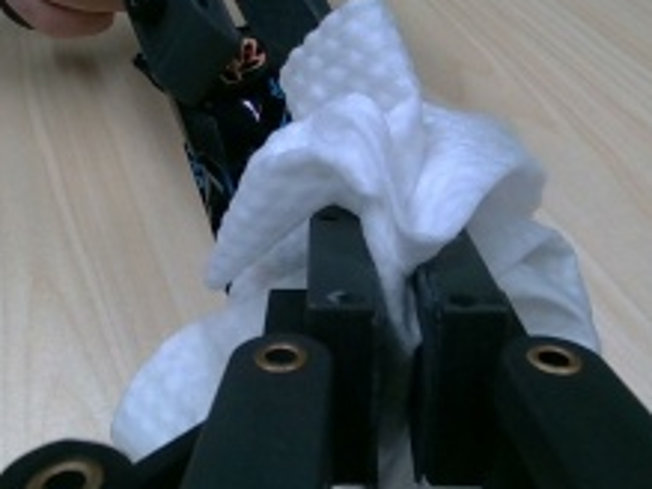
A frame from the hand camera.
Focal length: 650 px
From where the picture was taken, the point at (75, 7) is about 22 cm away.
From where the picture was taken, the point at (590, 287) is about 20 cm away.
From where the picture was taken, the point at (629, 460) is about 5 cm away.
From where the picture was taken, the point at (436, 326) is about 7 cm away.
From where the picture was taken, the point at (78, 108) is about 26 cm away.
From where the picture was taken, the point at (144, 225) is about 22 cm away.
